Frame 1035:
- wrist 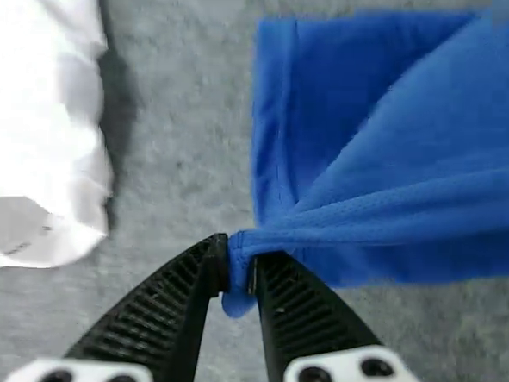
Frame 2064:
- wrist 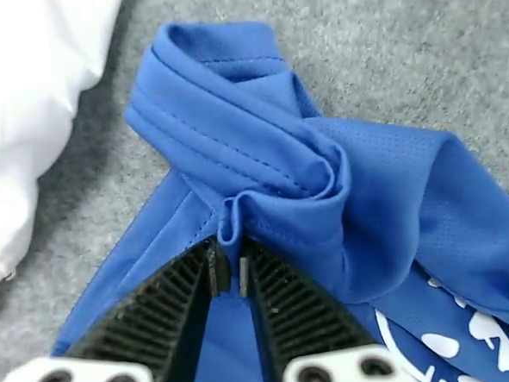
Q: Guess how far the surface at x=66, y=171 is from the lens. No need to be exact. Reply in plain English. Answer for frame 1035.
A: Depth: 168mm.
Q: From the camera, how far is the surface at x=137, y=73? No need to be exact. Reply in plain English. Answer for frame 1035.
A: It's about 180mm away.
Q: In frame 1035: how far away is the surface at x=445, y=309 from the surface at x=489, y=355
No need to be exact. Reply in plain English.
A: Straight line: 36mm.
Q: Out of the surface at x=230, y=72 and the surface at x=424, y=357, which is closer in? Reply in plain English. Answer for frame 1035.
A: Closer: the surface at x=230, y=72
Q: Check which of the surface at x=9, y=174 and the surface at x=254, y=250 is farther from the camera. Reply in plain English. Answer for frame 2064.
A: It's the surface at x=254, y=250.
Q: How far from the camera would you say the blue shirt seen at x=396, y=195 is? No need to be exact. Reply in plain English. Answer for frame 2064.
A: 117mm from the camera.
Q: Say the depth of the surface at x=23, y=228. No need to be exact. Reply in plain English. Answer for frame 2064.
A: Roughly 108mm from the viewpoint.
